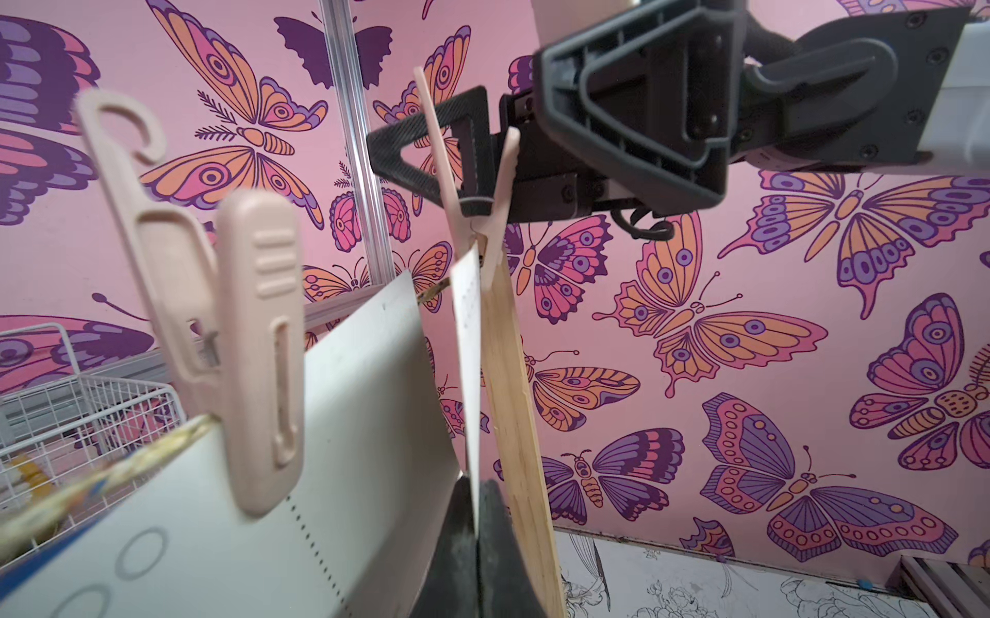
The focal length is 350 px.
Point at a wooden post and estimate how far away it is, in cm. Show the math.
Location: (507, 382)
Opposite edges: (497, 444), (536, 437)
Apparent size = sqrt((536 - 497)^2 + (444 - 437)^2) = 40 px
Actual size: about 2.6 cm
Distance from the camera = focal length * actual size / apparent size = 350 * 2.6 / 40 = 22.8 cm
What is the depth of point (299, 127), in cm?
54.1
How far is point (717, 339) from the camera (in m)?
0.479
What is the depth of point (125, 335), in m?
0.338
